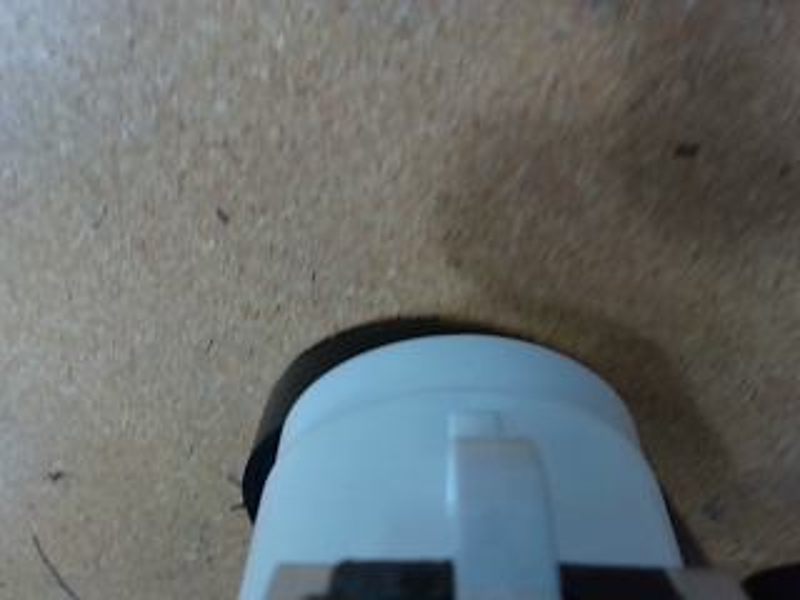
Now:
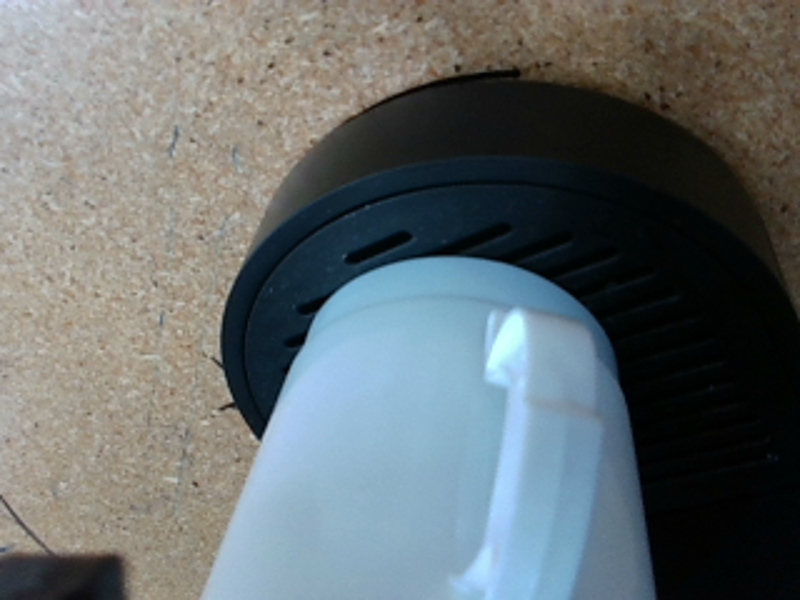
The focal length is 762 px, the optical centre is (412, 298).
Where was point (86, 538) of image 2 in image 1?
[118, 599]
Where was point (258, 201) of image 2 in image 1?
[266, 380]
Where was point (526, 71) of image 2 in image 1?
[442, 318]
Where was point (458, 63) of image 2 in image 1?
[399, 312]
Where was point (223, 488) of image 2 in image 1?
[232, 562]
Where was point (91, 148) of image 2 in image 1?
[150, 349]
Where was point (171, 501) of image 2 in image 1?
[189, 571]
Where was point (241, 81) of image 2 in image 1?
[257, 315]
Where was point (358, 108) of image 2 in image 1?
[335, 332]
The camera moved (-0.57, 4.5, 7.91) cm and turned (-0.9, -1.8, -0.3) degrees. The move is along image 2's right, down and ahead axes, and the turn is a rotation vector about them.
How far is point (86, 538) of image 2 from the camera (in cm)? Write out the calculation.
Match in image 1: (118, 599)
Lens distortion: small
Corrected for the turn = (118, 599) rotated by (0.9, 1.8, 0.3) degrees = (145, 580)
Disparity in x = 145 − 86 = 59 px
Pixels from centre = 145 − 412 = -267 px
Depth = (focal length × move right − pixels from centre × move ahead) ÷ disparity = (762 × (-0.57) − (-267) × 7.91) ÷ 59 = (-434.34 − (-2111.97)) ÷ 59 = 1677.63 ÷ 59 = 28.4 cm
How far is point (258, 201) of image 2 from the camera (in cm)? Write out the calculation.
Match in image 1: (266, 380)
Lens distortion: small
Corrected for the turn = (266, 380) rotated by (0.9, 1.8, 0.3) degrees = (290, 367)
Disparity in y = 367 − 201 = 166 px
Pixels from centre = 367 − 298 = 69 px
Depth = (focal length × move down − pixels from centre × move ahead) ÷ disparity = (762 × 4.5 − 69 × 7.91) ÷ 166 = (3429 − 545.79) ÷ 166 = 2883.21 ÷ 166 = 17.4 cm
